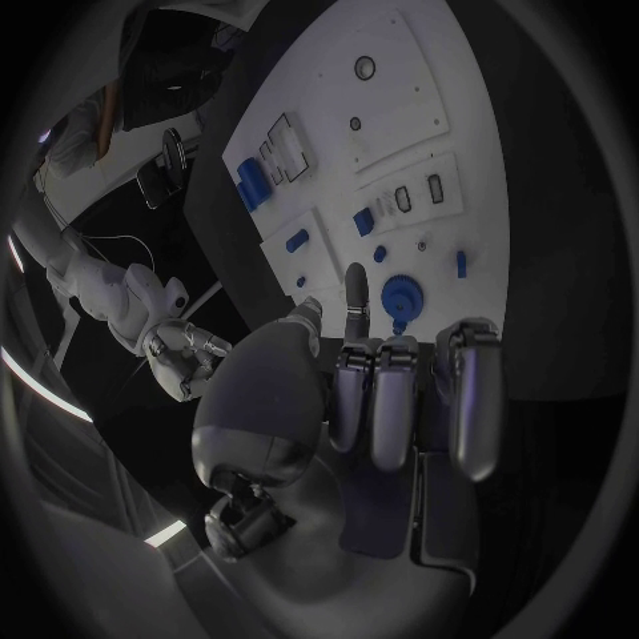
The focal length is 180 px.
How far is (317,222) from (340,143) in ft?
0.310

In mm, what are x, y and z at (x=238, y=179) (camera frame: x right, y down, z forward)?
(-154, -209, 280)

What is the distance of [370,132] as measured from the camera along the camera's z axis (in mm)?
148

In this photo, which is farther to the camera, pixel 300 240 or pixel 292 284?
pixel 292 284

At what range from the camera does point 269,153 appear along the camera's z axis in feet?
0.696

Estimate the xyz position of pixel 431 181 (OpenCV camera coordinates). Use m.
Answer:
(0.112, -0.112, 0.144)

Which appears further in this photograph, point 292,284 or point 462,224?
point 292,284

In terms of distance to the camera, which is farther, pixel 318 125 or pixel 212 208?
pixel 212 208

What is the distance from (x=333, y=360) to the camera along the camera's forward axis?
44.1 centimetres

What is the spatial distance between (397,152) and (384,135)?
0.021m

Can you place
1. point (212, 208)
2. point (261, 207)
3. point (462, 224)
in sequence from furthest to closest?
point (212, 208)
point (261, 207)
point (462, 224)

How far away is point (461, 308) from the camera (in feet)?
0.664

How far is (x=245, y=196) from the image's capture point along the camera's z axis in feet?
0.868

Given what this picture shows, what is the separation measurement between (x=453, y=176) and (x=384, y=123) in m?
0.081

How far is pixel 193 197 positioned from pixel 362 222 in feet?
1.642

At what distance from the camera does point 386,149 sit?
0.495 ft

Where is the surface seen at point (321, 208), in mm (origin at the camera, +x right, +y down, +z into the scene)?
(0, -126, 241)

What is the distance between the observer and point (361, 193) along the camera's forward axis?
0.193 m

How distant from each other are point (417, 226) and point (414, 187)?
0.041 m

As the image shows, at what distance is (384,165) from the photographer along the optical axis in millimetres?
168

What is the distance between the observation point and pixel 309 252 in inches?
10.99

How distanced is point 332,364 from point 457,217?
36.8 cm

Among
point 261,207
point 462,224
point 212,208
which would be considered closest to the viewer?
point 462,224
